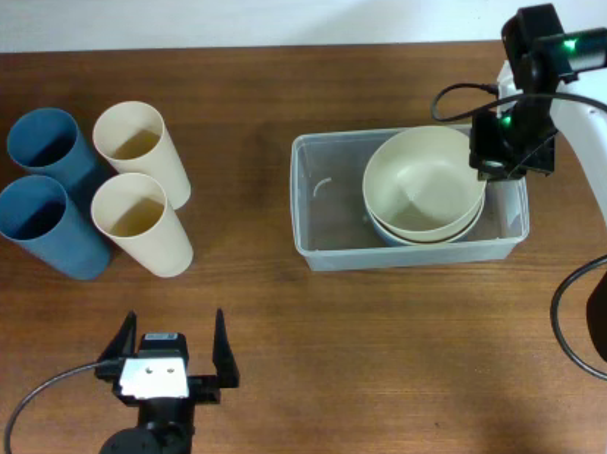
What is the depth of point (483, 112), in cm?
78.9
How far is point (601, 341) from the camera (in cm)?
58.9
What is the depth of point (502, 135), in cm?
76.3
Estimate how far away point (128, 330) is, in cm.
74.3
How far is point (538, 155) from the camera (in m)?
0.789
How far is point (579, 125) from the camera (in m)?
0.598
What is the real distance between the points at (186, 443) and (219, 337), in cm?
11.4
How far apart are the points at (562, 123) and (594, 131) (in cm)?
5.2
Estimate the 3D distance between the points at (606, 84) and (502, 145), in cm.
18.5
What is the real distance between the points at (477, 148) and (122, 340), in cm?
44.7
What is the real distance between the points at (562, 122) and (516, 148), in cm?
13.2
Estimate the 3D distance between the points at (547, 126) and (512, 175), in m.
0.102
